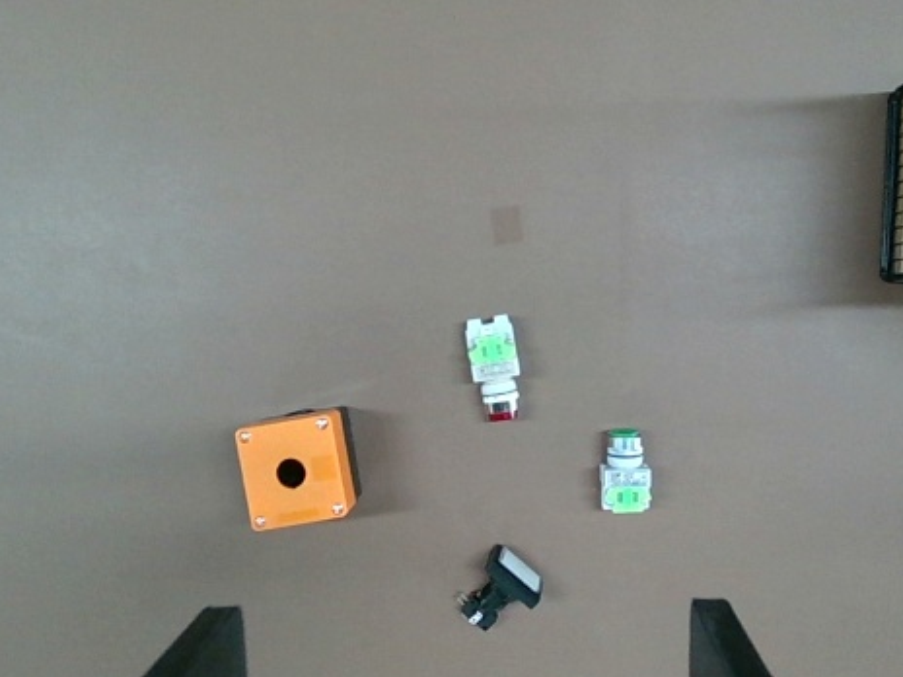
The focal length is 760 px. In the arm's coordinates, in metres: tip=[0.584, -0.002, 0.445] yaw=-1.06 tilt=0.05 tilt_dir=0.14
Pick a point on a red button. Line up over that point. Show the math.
Red button: pixel (493, 368)
Going straight down, the gripper lands at: (497, 393)
Gap right in the image ~ -0.004 m
Gap up in the image ~ 0.020 m
Image right, in the arm's axes = (cos(yaw), sin(yaw)) = (cos(-1.06), sin(-1.06)) = (0.489, -0.872)
Image up, in the arm's axes = (-sin(yaw), cos(yaw)) = (0.872, 0.489)
Move = gap right * image right + gap up * image up = -0.004 * (0.489, -0.872) + 0.020 * (0.872, 0.489) = (0.015, 0.013) m
New position = tip + move = (0.584, -0.002) + (0.015, 0.013) = (0.599, 0.011) m
Length of the move = sqrt(0.015**2 + 0.013**2) = 0.01985 m
Already lined up (within 0.02 m)? 0.01985 < 0.02, so yes
